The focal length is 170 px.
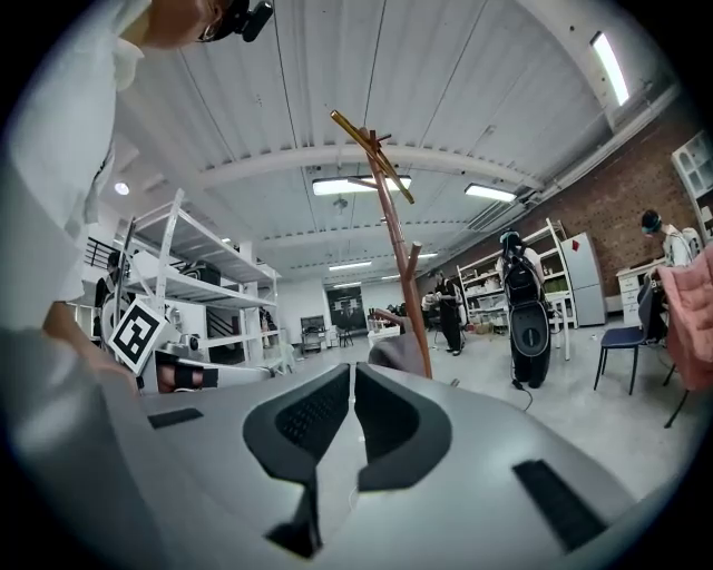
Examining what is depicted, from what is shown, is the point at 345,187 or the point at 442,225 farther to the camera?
the point at 442,225

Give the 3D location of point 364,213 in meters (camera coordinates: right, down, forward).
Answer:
(0.146, -1.310, 3.056)

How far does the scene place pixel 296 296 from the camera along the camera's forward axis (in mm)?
5520

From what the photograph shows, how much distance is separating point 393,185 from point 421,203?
4.477 ft

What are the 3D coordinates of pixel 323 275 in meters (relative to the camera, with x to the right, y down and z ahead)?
(-1.060, -0.208, 5.249)

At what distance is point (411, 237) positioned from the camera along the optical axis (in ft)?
14.33

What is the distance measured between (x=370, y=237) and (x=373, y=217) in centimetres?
77.7

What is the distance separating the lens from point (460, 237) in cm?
443.3

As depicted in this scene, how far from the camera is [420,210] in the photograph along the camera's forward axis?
322.3cm

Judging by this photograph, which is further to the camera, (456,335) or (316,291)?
(316,291)

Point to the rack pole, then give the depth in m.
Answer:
[402,262], 0.392 m

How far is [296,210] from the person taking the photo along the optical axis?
8.627 feet

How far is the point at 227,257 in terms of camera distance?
1511 mm

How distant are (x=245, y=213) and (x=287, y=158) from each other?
137.0cm

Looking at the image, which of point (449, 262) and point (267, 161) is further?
point (449, 262)

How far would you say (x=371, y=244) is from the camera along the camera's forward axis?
443.0 cm

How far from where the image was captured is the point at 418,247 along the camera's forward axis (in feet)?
1.02

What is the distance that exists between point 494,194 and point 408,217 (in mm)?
1741

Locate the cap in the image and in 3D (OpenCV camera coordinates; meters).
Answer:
[396,352], at (0.078, 0.141, 0.318)
